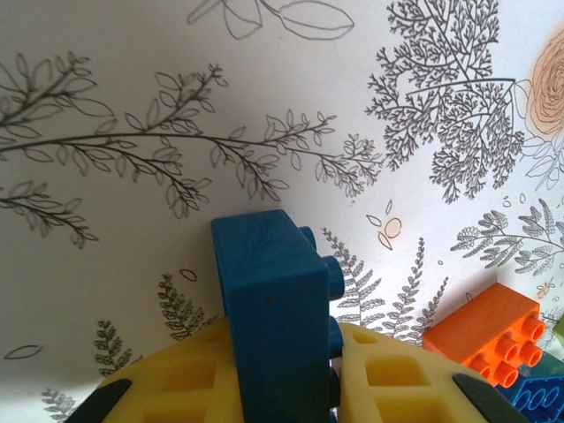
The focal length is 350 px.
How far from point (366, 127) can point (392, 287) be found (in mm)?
61

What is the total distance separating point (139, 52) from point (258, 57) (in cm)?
2.6

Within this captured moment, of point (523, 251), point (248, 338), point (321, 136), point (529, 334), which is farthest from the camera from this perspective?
point (523, 251)

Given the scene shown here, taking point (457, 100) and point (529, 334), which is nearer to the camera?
point (457, 100)

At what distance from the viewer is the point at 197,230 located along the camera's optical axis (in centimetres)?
8.6

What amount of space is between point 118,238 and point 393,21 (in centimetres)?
8.9

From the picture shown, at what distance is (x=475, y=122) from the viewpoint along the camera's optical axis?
11.7cm

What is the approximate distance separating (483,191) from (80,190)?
0.134 m

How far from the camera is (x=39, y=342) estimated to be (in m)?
0.078

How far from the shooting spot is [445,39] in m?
0.100

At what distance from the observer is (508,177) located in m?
0.136

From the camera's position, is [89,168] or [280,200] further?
[280,200]

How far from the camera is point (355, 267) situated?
0.374 feet

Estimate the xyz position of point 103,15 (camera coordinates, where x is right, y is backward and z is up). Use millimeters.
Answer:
(-33, -64, 37)

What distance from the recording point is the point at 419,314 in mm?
139

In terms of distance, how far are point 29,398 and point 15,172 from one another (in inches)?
2.15

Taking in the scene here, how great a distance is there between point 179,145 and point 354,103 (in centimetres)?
4.8

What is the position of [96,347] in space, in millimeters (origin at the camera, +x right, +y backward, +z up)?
(-45, -84, -33)

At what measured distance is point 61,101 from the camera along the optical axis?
0.065 metres

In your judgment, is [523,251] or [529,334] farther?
[523,251]

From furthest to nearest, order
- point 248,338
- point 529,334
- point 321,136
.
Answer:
point 529,334, point 321,136, point 248,338

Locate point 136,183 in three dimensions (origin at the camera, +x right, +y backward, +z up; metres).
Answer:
(-0.032, -0.076, 0.006)

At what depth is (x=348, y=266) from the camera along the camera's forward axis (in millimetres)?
112
